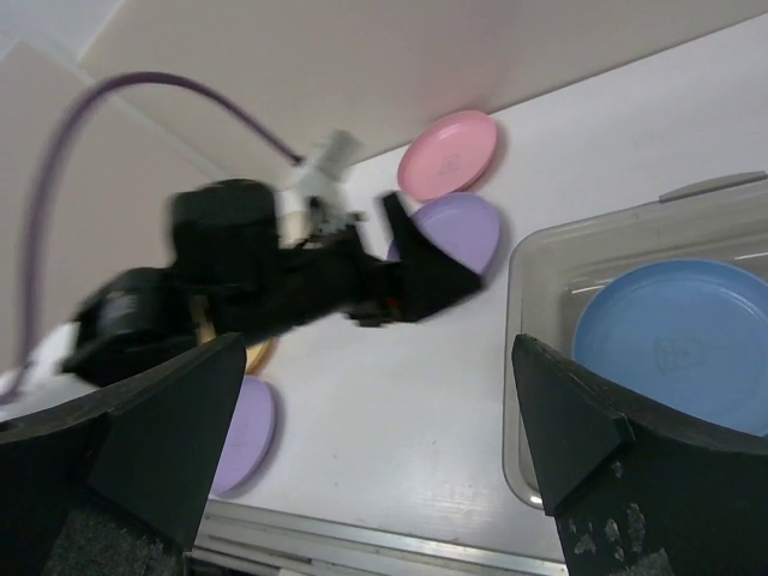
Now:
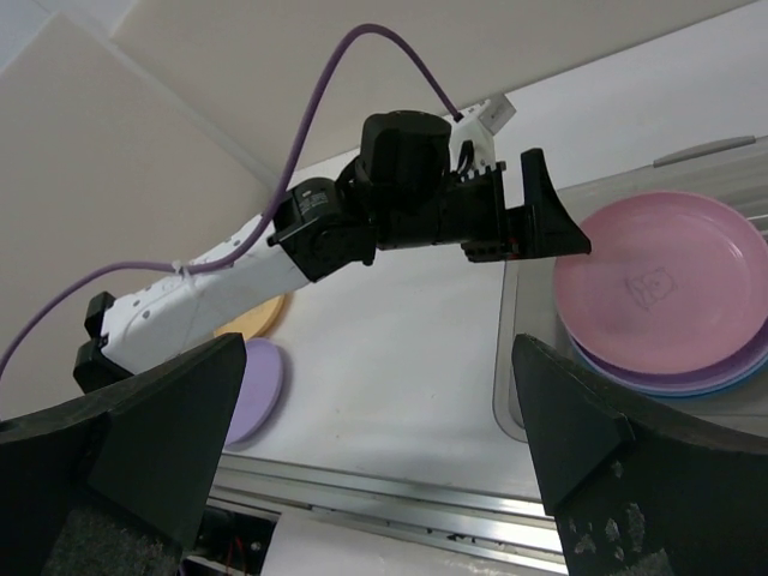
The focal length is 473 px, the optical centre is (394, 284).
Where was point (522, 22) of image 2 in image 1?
[511, 42]
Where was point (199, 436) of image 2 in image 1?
on the gripper
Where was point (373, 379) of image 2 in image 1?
[371, 422]
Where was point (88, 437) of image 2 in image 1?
on the gripper
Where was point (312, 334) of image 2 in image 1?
[304, 370]
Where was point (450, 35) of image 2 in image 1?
[437, 56]
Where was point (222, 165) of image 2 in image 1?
hidden
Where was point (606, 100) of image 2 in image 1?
[600, 122]
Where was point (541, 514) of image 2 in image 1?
[557, 574]
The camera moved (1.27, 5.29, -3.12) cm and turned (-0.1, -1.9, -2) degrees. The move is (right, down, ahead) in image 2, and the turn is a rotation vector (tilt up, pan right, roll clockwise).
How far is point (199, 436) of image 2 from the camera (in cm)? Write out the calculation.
Match in image 1: it moves with the camera, so can't triangulate
Depth by eye: about 11.6 cm
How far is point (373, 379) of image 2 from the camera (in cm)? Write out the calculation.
Match in image 1: (371, 422)
Lens distortion: small
Corrected for the turn = (371, 422) rotated by (0.1, 1.9, 2) degrees = (382, 420)
Disparity in y = 420 - 379 = 41 px
Pixels from centre = 420 - 284 = 136 px
Depth = (focal length * move down - pixels from centre * move ahead) / disparity = (473 * 5.29 - 136 * (-3.12)) / 41 = (2502.17 - (-424.32)) / 41 = 2926.49 / 41 = 71.4 cm
